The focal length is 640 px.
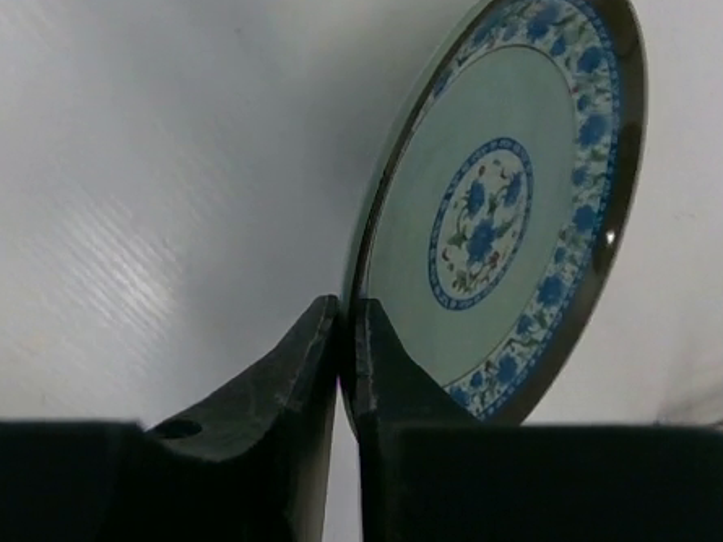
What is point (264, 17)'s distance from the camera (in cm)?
18.4

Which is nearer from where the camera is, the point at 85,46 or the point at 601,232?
the point at 85,46

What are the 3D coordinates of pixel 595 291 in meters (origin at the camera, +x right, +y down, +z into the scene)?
(0.087, 0.007, 0.236)

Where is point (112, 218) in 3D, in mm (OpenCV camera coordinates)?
(-80, -17, 204)

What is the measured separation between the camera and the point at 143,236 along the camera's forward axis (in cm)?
21.0

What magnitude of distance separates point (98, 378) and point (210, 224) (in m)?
0.073

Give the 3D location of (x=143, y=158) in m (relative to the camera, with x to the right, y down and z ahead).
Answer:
(-0.068, -0.035, 0.197)

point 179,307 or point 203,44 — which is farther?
point 179,307

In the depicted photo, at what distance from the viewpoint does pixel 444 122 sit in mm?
174

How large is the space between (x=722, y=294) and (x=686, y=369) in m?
0.044

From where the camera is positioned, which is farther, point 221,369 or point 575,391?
point 575,391

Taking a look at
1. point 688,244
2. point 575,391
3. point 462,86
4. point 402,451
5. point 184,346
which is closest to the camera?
point 402,451

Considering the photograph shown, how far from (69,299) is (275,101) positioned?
9.6 centimetres

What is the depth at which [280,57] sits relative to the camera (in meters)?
0.192

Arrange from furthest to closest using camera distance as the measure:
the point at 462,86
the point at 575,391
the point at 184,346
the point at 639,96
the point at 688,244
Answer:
the point at 575,391
the point at 688,244
the point at 184,346
the point at 639,96
the point at 462,86

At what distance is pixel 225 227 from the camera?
216 mm

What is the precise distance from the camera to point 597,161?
21.8 centimetres

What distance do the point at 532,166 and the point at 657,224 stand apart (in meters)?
0.094

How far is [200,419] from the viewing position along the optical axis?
0.259 ft

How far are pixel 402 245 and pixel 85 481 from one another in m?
0.149

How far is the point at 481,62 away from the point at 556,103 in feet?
0.128

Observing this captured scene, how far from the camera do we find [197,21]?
7.10 inches

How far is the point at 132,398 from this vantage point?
242mm
